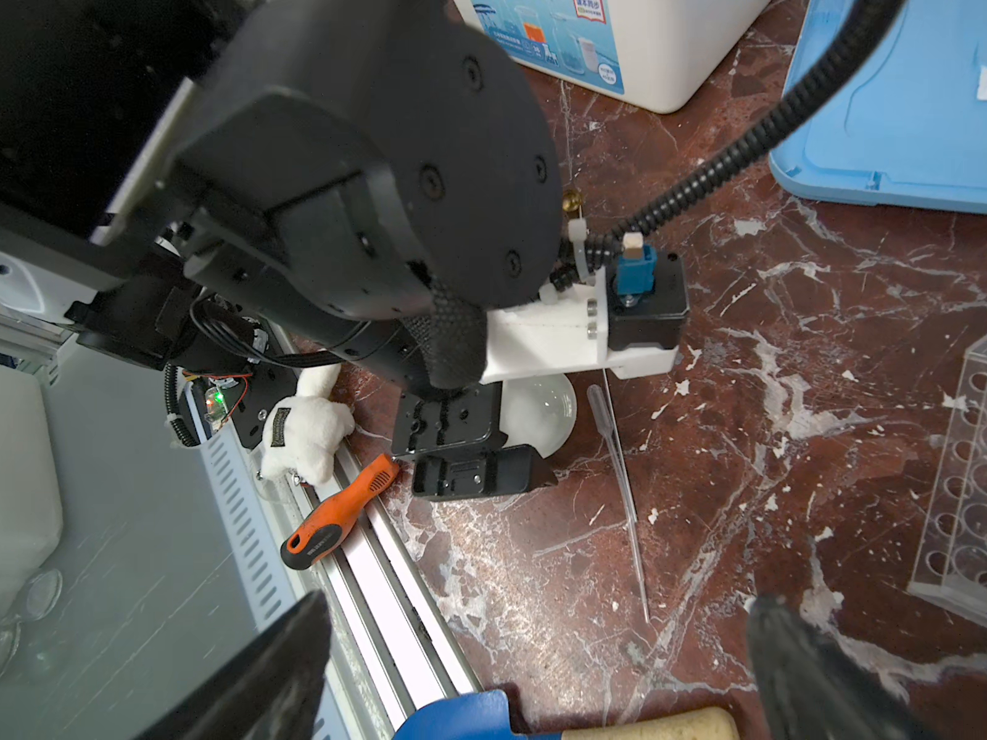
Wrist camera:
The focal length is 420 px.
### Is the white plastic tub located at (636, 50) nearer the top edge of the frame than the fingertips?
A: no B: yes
B

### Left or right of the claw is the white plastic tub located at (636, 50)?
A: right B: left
A

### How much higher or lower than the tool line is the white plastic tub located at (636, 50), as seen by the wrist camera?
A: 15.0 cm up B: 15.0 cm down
A

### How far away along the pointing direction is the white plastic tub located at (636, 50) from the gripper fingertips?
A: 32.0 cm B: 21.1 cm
A

